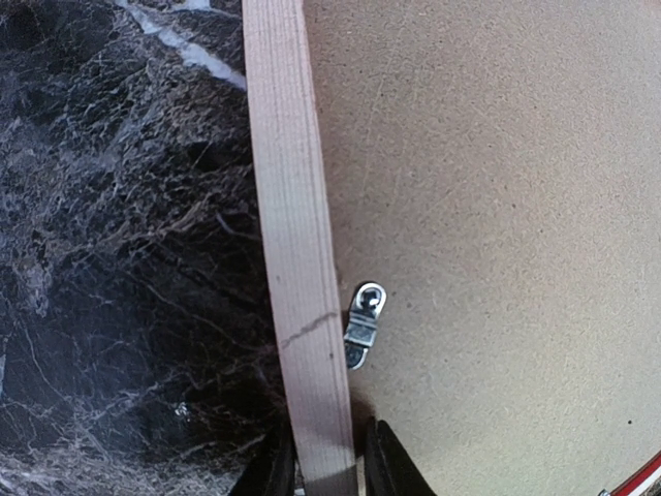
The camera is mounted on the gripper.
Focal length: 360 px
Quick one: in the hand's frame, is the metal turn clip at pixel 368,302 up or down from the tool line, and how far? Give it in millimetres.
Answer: The gripper should go 34 millimetres up.
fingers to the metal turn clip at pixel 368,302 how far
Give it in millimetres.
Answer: I estimate 41 millimetres.
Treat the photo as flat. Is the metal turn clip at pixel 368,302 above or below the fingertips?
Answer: The metal turn clip at pixel 368,302 appears above the fingertips in the photo.
